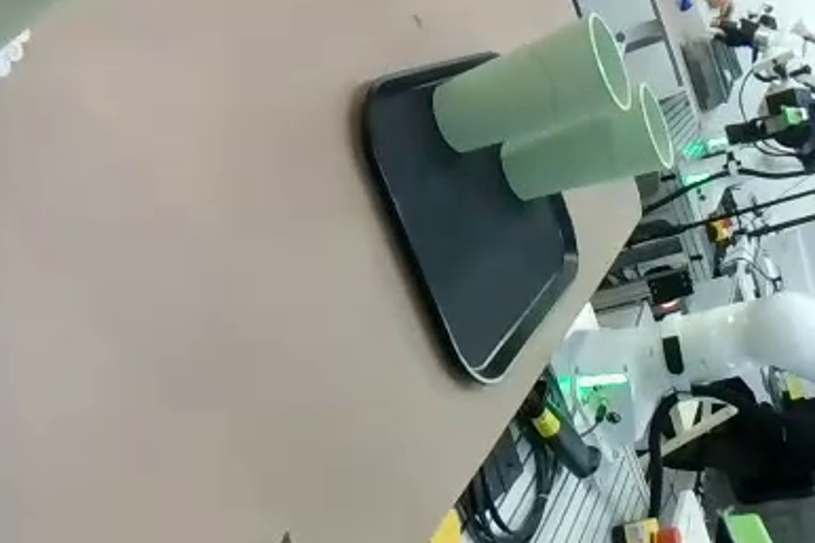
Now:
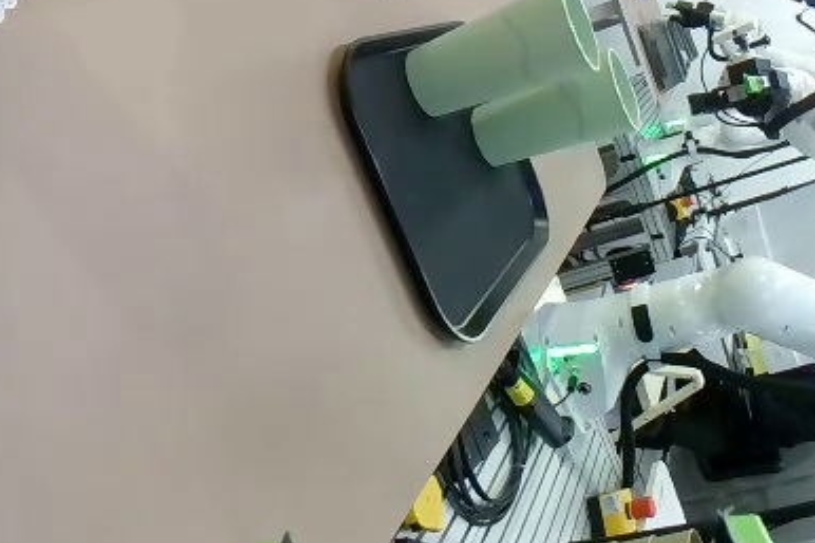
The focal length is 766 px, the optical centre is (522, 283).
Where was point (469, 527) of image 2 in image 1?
out of view
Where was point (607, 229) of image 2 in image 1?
[646, 248]
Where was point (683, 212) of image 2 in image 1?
[723, 233]
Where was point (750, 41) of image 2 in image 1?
[790, 70]
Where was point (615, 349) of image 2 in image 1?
[645, 380]
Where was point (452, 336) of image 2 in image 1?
[471, 379]
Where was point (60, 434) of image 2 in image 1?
[63, 489]
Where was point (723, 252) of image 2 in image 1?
[762, 274]
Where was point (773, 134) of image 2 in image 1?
[813, 164]
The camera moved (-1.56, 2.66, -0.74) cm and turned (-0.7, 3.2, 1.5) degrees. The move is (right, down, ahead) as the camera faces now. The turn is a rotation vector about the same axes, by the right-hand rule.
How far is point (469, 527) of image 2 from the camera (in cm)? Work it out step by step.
Same point in image 1: out of view, so can't triangulate
Estimated depth: about 85.4 cm
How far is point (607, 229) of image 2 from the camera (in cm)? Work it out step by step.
Same point in image 1: (646, 248)
Lens distortion: small
Corrected for the turn = (646, 248) rotated by (0.7, -3.2, -1.5) degrees = (601, 236)
Shift in y = 236 - 229 = 7 px, too small to triangulate
Estimated depth: about 284.2 cm
